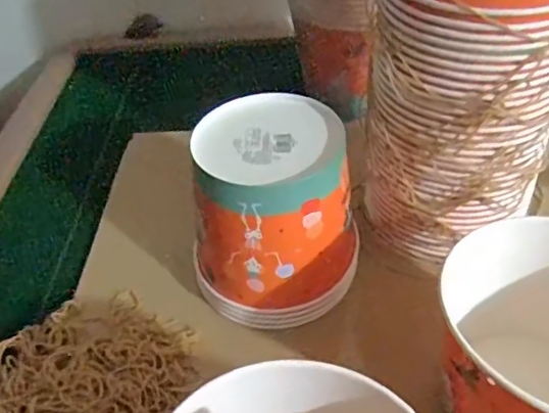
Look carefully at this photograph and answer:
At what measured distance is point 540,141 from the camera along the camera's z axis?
0.489 meters

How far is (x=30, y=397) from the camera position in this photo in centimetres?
44.6

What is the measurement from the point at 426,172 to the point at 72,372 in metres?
0.338

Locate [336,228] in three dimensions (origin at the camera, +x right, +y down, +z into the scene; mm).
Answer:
(53, 19, 494)

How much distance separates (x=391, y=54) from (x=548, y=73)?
0.119 metres

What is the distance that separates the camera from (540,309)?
467 mm

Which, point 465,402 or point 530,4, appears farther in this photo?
point 465,402

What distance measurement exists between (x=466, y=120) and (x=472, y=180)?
0.063 meters

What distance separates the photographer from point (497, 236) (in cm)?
40.3

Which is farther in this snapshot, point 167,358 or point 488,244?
point 167,358

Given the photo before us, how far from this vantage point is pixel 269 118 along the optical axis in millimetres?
507

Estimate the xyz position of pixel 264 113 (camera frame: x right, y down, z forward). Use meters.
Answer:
(-0.009, -0.083, 0.511)

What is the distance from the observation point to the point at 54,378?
1.490 ft

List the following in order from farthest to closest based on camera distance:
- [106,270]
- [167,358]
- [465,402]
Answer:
[106,270], [167,358], [465,402]

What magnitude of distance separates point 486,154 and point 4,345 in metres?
0.453

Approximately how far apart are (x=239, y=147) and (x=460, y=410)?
0.892 feet

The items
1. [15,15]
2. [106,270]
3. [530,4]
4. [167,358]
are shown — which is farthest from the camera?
[15,15]

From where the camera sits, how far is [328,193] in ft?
1.513

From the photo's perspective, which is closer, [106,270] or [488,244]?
[488,244]

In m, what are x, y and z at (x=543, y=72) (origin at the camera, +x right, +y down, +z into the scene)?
(0.203, -0.101, 0.430)

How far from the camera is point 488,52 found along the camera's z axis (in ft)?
1.369

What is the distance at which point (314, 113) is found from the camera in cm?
50.7

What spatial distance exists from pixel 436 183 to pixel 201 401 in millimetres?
283
